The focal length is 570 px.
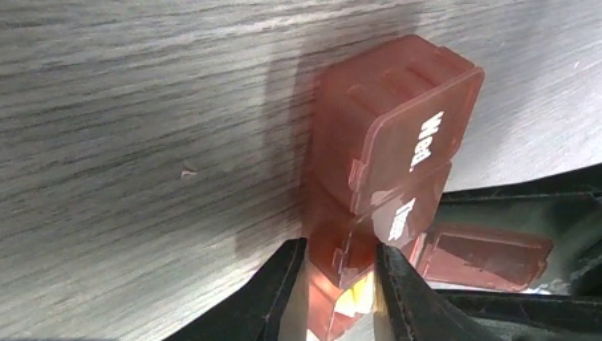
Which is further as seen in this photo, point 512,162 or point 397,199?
point 512,162

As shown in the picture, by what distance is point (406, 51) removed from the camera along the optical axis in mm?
132

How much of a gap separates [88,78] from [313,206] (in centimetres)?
7.1

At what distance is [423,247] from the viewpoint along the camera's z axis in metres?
0.17

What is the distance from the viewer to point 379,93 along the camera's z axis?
11.7 centimetres

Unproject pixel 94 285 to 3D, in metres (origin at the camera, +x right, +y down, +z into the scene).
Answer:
(-0.041, 0.023, 0.117)

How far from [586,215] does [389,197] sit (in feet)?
0.28

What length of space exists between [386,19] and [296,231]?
0.06m

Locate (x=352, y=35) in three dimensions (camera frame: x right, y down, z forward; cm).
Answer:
(1.2, -3.0, 12.7)

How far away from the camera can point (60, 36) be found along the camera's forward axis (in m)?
0.08

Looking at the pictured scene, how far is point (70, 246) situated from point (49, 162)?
20 mm

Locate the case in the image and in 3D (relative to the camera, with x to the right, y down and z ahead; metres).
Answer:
[397, 142], at (0.021, -0.006, 0.120)

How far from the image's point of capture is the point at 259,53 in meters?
0.11

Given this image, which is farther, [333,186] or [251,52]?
[333,186]

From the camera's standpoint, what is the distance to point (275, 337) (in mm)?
83

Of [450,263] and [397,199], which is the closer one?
[397,199]

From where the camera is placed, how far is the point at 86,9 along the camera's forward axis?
0.08 m

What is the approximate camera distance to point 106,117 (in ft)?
0.31
